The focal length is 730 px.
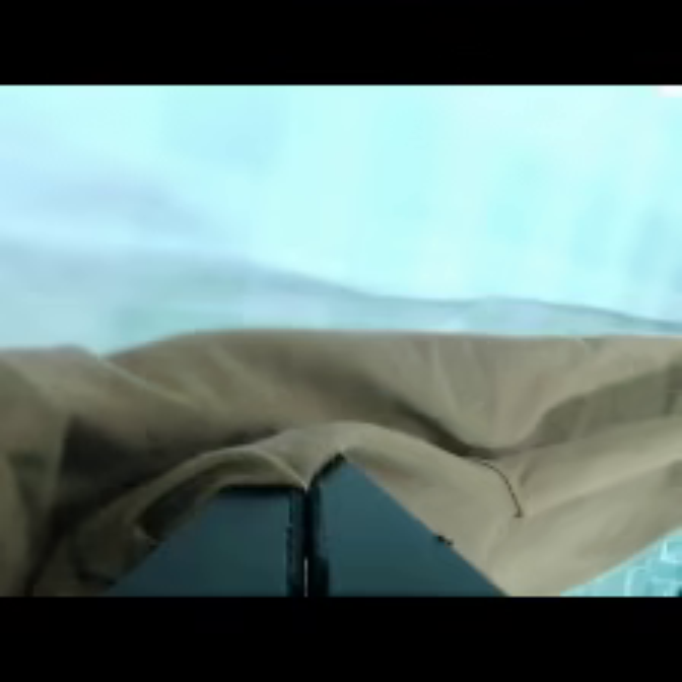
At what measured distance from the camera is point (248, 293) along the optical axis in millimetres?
217

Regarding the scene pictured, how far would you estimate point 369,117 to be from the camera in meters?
0.232

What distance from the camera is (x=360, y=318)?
0.840 feet

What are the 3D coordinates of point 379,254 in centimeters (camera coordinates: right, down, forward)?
(2.1, -3.4, 25.3)

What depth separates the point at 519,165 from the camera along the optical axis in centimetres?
29.9

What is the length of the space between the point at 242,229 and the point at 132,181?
3.8 centimetres

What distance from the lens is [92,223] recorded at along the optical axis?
6.96 inches

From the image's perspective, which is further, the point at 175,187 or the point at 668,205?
the point at 668,205

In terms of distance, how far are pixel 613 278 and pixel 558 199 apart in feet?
0.284

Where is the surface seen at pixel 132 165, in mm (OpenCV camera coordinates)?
(-46, -46, 180)

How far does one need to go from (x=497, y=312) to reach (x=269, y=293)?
135 millimetres

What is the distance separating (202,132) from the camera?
0.191 meters

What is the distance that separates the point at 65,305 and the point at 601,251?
0.940 feet

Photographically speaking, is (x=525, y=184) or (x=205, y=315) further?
(x=525, y=184)

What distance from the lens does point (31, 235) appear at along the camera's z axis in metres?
0.167

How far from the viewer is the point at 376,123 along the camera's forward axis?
0.235 meters

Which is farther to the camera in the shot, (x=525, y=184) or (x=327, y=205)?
(x=525, y=184)

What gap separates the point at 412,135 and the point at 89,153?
0.119m

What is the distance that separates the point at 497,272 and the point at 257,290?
0.132m

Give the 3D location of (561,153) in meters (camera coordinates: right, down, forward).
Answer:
(0.107, -0.087, 0.320)

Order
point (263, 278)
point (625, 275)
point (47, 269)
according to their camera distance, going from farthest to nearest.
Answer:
point (625, 275)
point (263, 278)
point (47, 269)

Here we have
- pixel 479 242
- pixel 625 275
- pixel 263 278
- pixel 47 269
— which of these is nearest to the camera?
pixel 47 269

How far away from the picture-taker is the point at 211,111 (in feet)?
0.628
